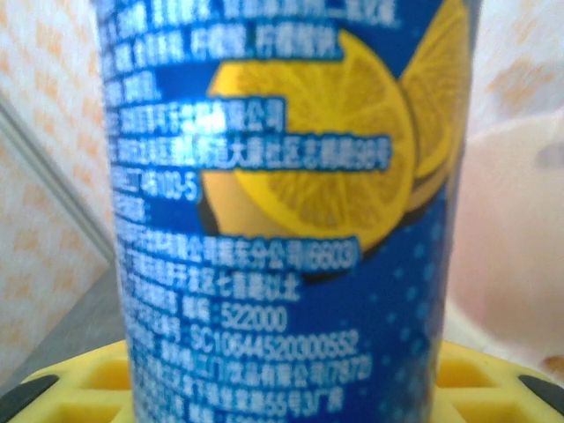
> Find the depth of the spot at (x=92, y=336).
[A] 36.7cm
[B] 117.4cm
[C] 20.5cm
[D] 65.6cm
D
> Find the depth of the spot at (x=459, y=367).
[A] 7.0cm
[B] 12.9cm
A
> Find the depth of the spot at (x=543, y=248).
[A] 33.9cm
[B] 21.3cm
A
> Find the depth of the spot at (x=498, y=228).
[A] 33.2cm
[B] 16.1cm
A
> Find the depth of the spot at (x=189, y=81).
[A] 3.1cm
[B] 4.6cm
B
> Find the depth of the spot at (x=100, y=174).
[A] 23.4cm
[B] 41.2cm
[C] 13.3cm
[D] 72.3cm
D
